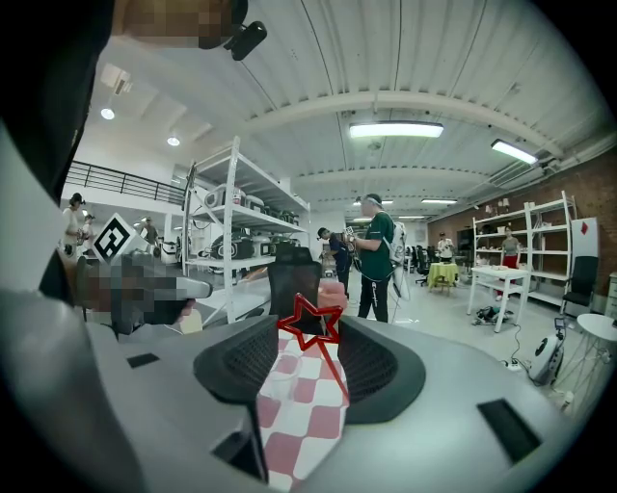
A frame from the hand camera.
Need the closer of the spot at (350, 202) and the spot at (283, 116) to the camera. spot at (283, 116)
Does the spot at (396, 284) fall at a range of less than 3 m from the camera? Yep.
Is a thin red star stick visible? Yep.
